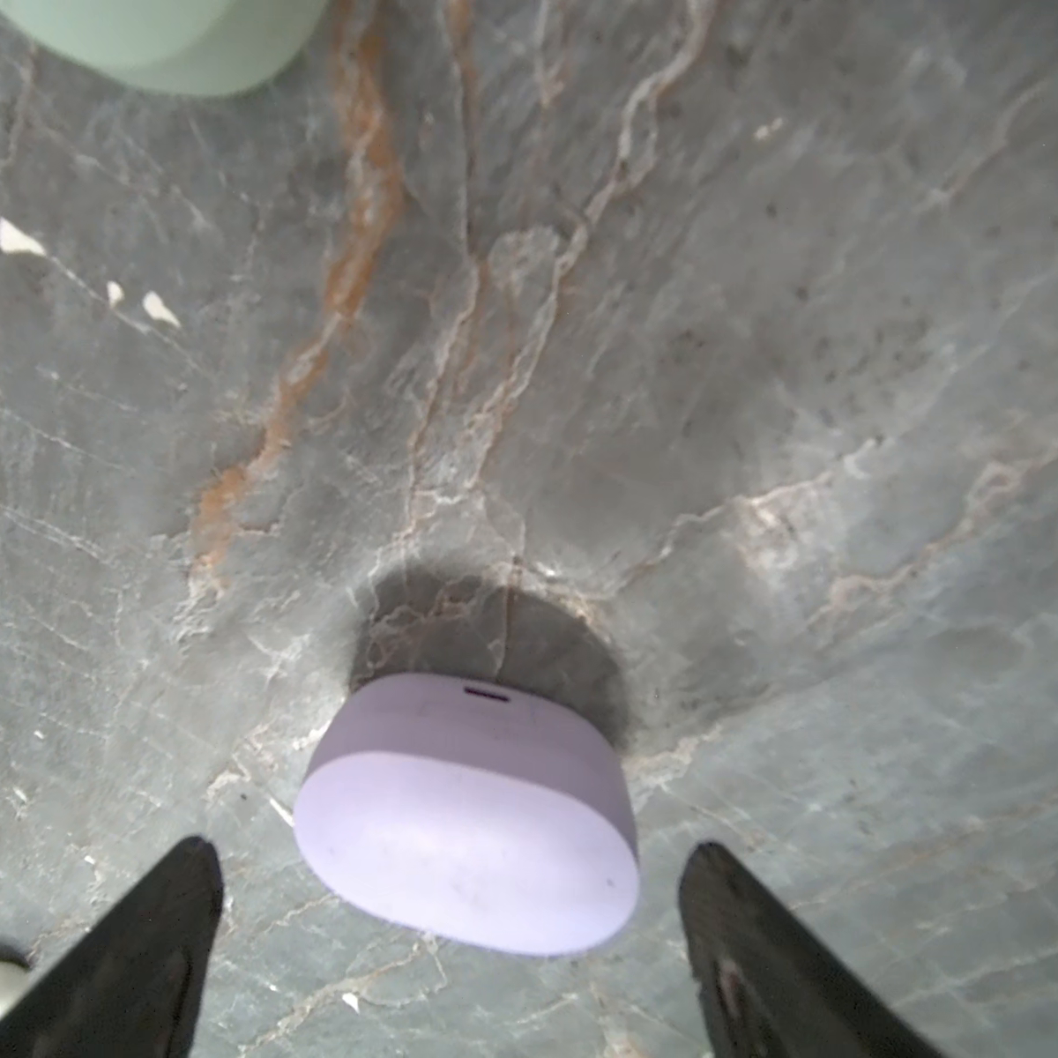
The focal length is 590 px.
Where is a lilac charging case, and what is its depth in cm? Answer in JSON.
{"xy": [464, 802], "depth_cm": 9.4}
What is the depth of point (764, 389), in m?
0.09
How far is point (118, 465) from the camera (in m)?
0.11
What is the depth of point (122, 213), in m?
0.09
